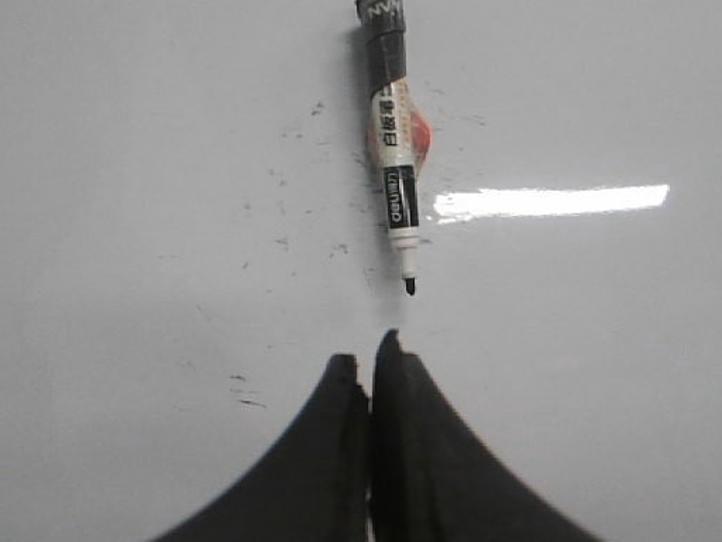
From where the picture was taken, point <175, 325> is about 33.9 cm away.
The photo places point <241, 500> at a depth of 7.5 cm.
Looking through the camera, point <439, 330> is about 33.4 cm away.
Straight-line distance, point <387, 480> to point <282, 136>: 25.4 cm.
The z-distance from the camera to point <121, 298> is 33.9 cm.
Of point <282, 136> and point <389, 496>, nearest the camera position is point <389, 496>.
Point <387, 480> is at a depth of 10.2 cm.
